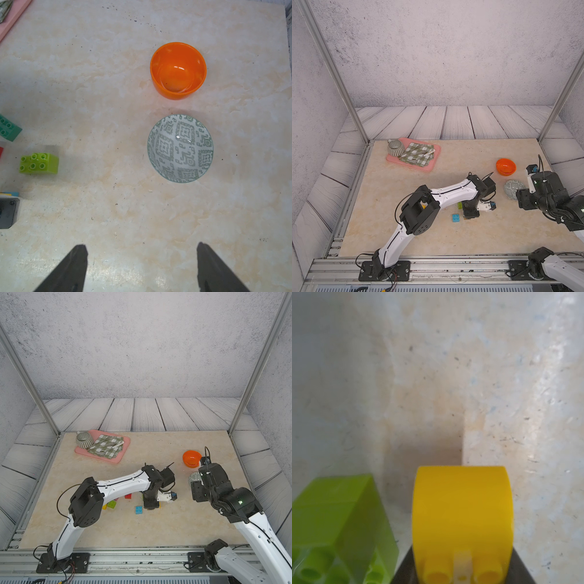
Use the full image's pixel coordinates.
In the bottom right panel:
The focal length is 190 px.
Needed: the hand-frame displacement taking the fingertips to the yellow brick at x=462, y=514.
[A] right: 0.2 cm, then up: 3.4 cm, then back: 1.4 cm
[B] right: 0.2 cm, then down: 3.4 cm, then back: 1.4 cm
Answer: A
Needed: the hand-frame displacement taking the fingertips to the lime brick at x=328, y=520.
[A] left: 5.2 cm, then down: 2.4 cm, then back: 0.8 cm
[B] right: 5.2 cm, then down: 2.4 cm, then back: 0.8 cm
[C] left: 5.2 cm, then up: 2.4 cm, then back: 0.8 cm
[D] right: 5.2 cm, then up: 2.4 cm, then back: 0.8 cm
Answer: C
